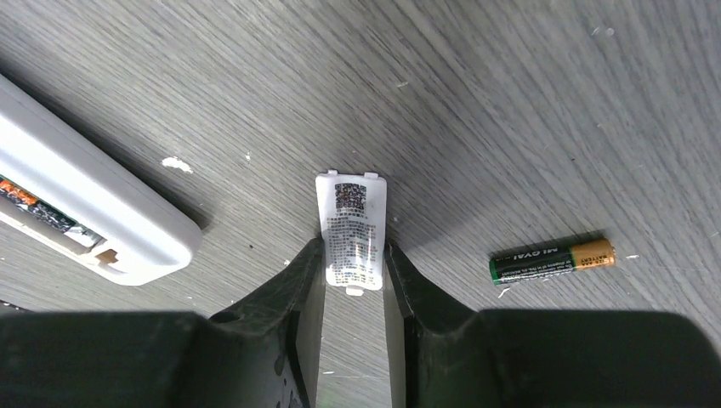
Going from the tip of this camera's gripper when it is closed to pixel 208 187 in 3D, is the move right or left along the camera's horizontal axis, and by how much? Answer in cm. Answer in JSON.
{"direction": "left", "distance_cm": 5.3}

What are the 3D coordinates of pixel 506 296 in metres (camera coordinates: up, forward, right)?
(-0.041, 0.166, 0.065)

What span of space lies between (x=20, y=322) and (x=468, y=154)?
10.5cm

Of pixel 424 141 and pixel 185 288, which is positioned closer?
pixel 424 141

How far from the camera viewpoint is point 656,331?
3.3 cm

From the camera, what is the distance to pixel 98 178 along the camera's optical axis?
0.116 metres

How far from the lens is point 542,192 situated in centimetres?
12.1

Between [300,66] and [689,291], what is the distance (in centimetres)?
17.7

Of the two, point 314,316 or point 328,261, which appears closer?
point 314,316

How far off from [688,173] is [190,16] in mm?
147

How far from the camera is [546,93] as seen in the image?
0.096m

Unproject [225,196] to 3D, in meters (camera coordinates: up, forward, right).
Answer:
(0.003, 0.136, -0.051)

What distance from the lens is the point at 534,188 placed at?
0.119 m

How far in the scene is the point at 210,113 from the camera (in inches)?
4.35

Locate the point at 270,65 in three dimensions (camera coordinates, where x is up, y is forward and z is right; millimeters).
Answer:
(37, 98, -25)

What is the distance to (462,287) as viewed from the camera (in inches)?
6.48

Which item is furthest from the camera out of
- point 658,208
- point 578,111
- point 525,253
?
point 525,253

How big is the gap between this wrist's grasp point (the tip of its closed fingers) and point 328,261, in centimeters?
1.2

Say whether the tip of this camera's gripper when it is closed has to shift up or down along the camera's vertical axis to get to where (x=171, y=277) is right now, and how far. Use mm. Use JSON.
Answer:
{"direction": "down", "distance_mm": 19}

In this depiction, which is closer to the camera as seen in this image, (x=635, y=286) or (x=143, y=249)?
(x=143, y=249)

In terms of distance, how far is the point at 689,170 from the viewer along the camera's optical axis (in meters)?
0.109

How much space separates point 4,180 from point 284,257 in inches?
3.78

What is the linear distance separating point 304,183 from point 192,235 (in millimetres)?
51

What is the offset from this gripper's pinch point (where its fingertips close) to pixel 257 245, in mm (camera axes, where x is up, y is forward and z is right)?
(0, 6, -42)

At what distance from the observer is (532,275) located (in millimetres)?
139

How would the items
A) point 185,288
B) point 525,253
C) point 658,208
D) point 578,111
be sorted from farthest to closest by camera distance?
point 185,288, point 525,253, point 658,208, point 578,111

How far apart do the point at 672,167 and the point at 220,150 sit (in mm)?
140
